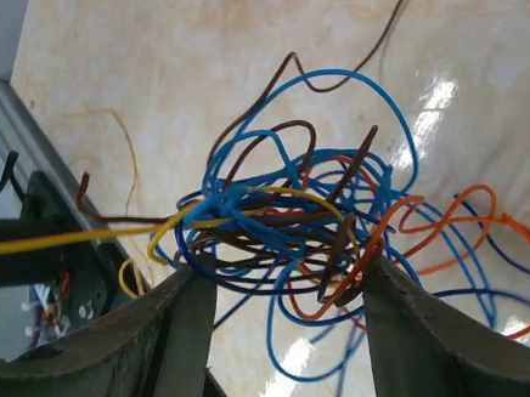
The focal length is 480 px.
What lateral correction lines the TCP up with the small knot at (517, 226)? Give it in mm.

90 mm to the right.

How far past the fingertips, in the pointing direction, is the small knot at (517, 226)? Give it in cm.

3.2 cm.

